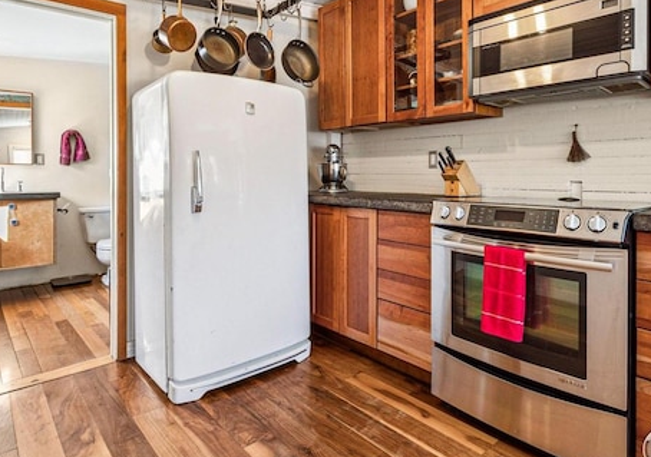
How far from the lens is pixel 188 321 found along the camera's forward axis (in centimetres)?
223

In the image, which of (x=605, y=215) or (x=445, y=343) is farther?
(x=445, y=343)

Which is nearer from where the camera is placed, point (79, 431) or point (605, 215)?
point (605, 215)

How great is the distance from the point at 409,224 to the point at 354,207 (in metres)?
0.42

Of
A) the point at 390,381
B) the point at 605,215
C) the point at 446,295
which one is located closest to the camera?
the point at 605,215

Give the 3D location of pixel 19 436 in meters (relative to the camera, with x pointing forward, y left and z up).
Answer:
(2.06, 1.29, -0.87)

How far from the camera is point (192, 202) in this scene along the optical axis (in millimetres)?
2175

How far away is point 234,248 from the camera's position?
7.62 feet

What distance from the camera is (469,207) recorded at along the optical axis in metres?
1.91

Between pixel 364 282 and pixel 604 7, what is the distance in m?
1.77

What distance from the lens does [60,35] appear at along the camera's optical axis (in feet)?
12.7

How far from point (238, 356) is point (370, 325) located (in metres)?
0.74

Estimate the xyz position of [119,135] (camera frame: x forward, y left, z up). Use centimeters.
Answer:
(268, 121, 56)

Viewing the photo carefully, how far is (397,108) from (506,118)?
0.65 meters

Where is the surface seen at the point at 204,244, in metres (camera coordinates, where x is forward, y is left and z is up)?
(2.23, 0.59, -0.07)

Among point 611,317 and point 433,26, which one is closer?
point 611,317

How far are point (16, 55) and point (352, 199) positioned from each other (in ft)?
13.2

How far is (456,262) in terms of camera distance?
6.47 feet

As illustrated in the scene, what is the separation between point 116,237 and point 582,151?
2.63 m

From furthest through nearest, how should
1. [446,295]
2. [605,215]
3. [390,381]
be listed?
1. [390,381]
2. [446,295]
3. [605,215]

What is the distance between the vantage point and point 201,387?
7.56 ft

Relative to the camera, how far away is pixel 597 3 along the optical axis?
1642 millimetres

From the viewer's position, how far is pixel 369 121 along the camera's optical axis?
112 inches
